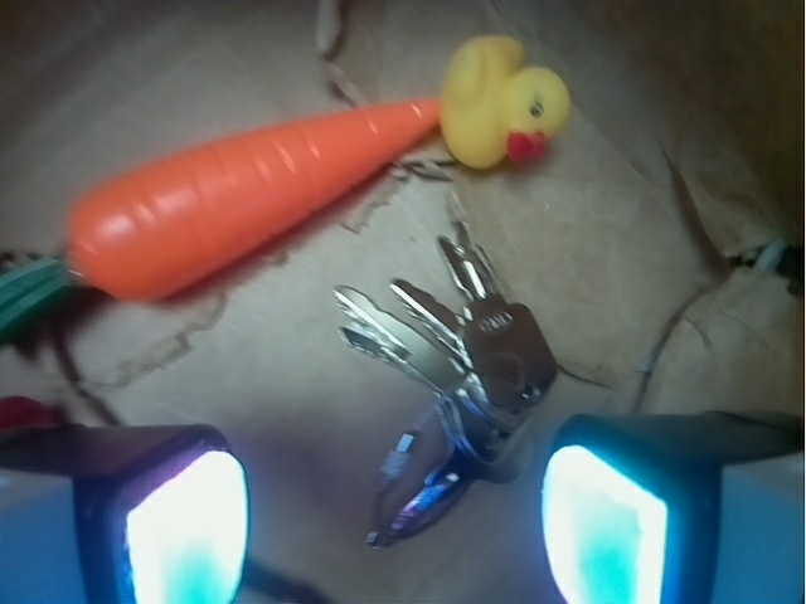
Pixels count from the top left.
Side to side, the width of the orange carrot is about 0.024m.
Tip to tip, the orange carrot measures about 0.094m.
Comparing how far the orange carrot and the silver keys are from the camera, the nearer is the orange carrot.
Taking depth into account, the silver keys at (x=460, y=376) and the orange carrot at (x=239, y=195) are 0.070m apart.
